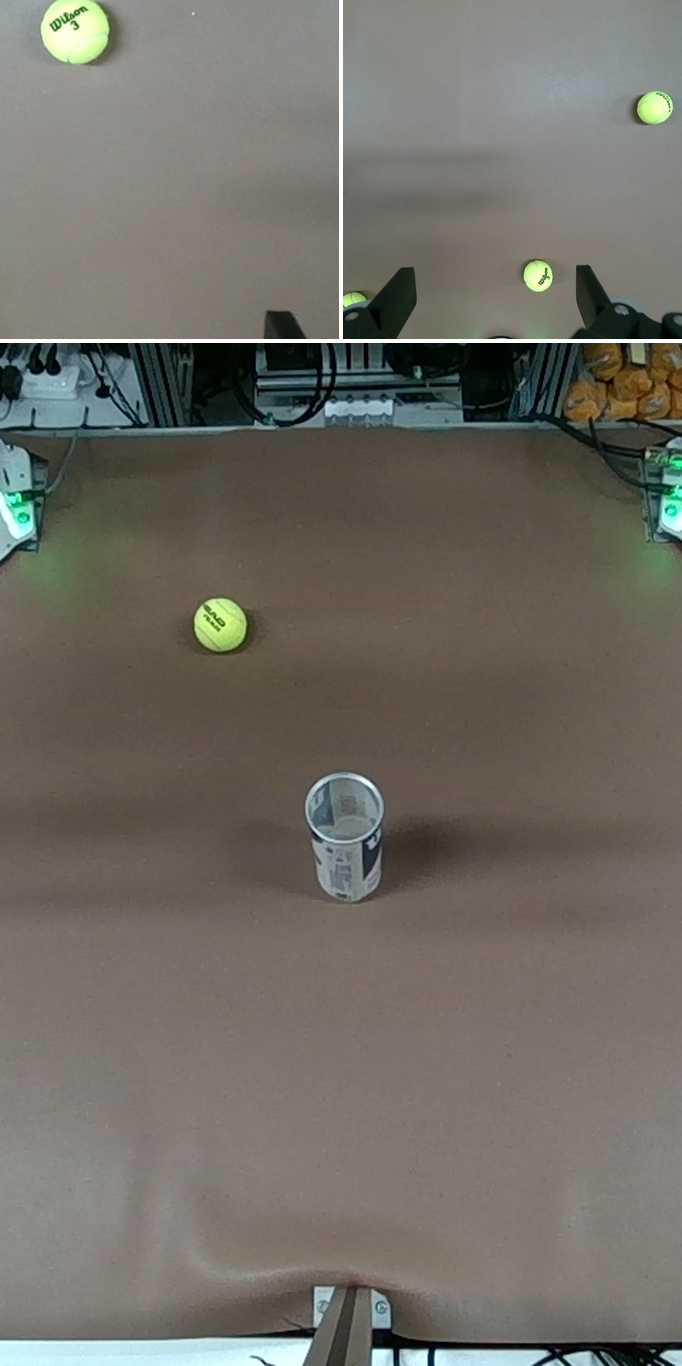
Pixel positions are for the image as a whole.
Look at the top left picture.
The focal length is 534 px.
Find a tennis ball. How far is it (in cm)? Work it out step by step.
Location: (76, 30)
Opposite edges: (40, 29), (109, 29)
Apparent size = 109 − 40 = 69 px
True size ≈ 6.8 cm
Depth = focal length × true size / apparent size = 534 × 6.8 / 69 = 52.6 cm
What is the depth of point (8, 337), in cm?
64.7
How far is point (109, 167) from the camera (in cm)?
60.0
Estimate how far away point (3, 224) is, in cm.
62.2
